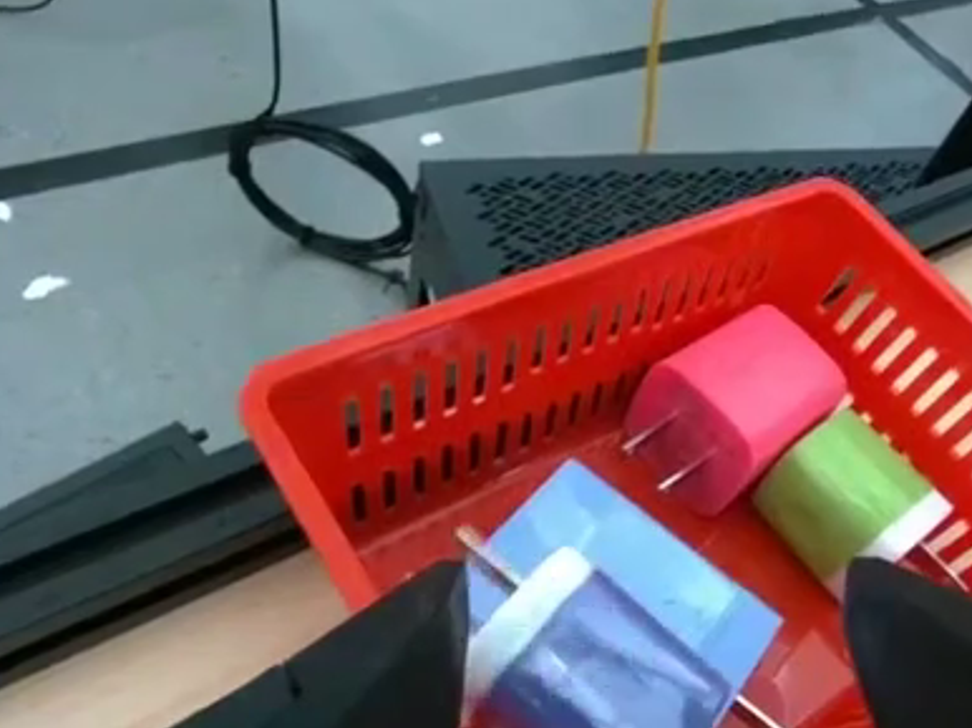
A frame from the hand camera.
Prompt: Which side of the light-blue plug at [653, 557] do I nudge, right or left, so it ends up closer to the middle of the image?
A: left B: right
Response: B: right

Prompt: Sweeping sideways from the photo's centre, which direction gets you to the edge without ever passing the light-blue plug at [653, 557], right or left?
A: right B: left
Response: B: left

